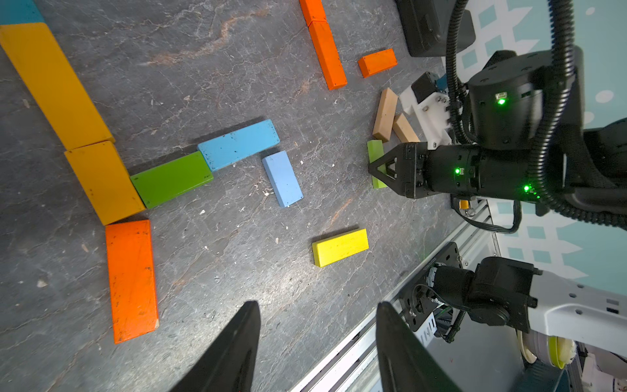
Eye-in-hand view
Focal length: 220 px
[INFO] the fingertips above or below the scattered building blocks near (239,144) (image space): below
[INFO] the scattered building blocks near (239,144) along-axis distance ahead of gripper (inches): 6.8
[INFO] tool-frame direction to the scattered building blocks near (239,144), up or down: up
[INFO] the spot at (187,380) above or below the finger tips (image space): below
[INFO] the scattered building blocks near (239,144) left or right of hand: left
